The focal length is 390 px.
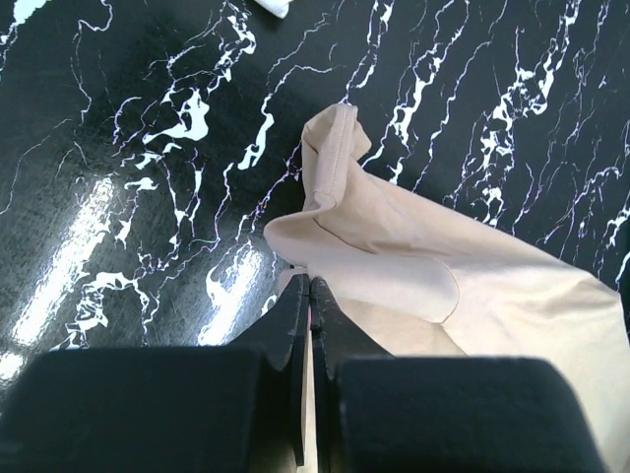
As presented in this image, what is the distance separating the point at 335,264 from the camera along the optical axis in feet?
0.909

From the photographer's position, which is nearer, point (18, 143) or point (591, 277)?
point (18, 143)

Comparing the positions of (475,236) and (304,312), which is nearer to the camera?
(304,312)

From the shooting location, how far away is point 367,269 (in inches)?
11.68

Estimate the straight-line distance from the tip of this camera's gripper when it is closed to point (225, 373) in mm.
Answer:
116

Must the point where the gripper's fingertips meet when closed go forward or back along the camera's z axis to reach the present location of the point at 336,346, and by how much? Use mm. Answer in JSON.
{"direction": "back", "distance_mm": 66}

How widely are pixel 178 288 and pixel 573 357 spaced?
43.5cm

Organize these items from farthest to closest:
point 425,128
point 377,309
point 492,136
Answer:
point 492,136 > point 425,128 > point 377,309

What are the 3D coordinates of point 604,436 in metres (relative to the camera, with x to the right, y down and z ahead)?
(0.358, 0.243, 0.472)

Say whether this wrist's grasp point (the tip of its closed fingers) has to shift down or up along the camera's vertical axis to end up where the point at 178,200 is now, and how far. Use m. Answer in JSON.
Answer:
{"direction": "up", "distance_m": 0.050}

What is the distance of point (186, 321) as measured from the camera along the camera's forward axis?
311 millimetres

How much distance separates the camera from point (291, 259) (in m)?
0.263

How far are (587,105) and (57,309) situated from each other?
0.559 metres

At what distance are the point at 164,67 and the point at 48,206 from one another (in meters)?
0.133

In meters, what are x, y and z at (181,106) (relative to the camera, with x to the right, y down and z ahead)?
(-0.104, -0.103, 0.296)

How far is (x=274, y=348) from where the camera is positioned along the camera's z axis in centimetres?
8.2

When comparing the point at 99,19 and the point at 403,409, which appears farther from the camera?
the point at 99,19

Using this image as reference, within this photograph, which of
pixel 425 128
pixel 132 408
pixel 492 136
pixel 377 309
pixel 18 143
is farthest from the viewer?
pixel 492 136

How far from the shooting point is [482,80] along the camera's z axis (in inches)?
15.02

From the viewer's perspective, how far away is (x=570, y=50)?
1.362ft

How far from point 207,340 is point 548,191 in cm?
38.9

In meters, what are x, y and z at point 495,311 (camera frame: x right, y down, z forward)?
(0.178, 0.071, 0.379)

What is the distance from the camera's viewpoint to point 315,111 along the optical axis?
330 millimetres

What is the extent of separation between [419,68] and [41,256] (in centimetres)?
35.3

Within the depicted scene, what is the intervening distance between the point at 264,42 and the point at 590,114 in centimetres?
37.5

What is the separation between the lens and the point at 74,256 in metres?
0.281

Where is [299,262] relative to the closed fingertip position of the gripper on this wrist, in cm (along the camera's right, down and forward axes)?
(-1.0, -0.4, 11.5)
